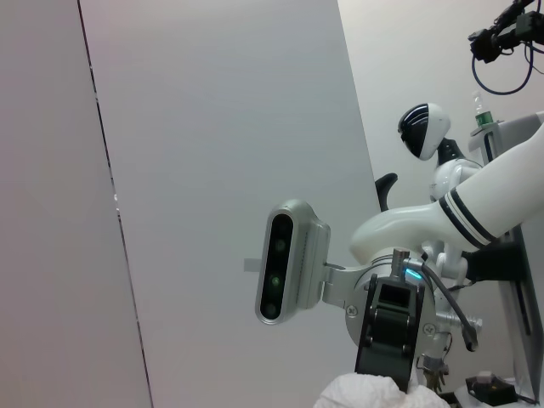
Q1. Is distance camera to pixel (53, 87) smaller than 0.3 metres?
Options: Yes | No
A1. No

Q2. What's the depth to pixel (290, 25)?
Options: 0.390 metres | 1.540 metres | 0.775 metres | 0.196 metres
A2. 0.775 metres

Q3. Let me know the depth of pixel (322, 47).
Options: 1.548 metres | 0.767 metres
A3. 0.767 metres

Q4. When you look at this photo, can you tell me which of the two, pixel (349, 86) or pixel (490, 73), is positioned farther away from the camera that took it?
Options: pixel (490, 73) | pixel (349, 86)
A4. pixel (490, 73)

